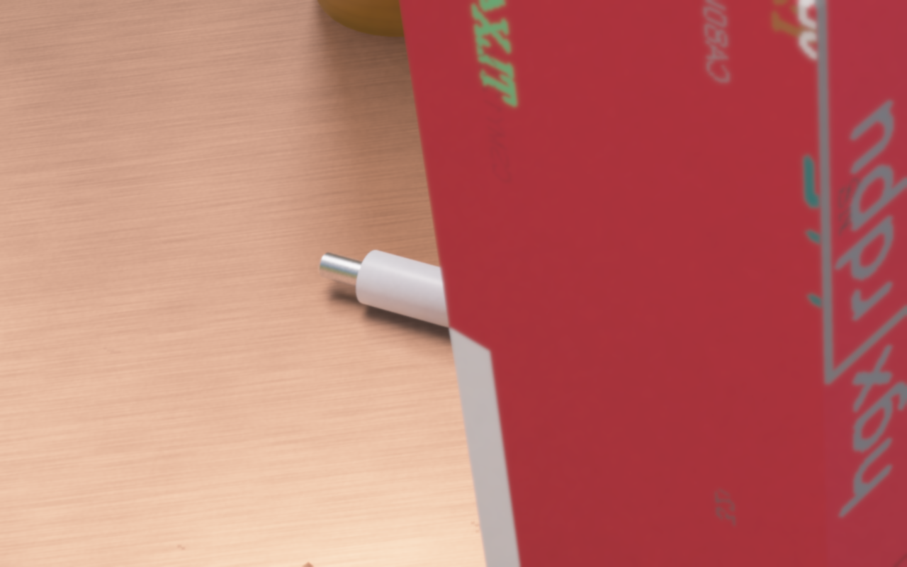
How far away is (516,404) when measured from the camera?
37.4 cm

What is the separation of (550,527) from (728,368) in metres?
0.07

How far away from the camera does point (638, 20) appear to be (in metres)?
0.30

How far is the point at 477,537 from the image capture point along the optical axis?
0.50m

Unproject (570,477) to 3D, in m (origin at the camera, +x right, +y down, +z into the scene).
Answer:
(0.016, 0.027, 0.374)

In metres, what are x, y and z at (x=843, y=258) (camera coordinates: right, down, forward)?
(0.044, -0.003, 0.308)

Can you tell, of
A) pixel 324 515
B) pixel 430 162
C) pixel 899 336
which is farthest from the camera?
pixel 324 515

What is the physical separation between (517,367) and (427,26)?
0.181ft

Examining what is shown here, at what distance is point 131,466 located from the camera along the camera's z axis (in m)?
0.53

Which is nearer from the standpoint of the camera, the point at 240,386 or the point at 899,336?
the point at 899,336

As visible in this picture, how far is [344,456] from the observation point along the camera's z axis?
52.3 cm

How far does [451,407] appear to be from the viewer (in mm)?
530

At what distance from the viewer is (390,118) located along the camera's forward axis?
596 mm

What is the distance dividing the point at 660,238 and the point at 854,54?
0.04 metres

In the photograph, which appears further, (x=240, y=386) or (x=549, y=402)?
(x=240, y=386)

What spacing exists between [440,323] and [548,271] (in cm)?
19.5

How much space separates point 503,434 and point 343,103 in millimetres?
231

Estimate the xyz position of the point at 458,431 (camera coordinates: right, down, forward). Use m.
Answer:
(0.001, 0.029, 0.525)

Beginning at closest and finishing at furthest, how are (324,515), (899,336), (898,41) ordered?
(898,41)
(899,336)
(324,515)

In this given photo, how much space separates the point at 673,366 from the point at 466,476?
0.18 m

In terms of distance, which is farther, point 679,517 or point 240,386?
point 240,386

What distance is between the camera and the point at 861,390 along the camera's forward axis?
0.33m

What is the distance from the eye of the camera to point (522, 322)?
36.0cm
